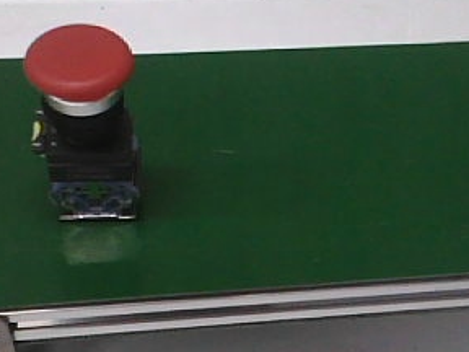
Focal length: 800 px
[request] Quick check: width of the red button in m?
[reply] 0.038 meters
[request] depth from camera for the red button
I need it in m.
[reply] 0.281 meters
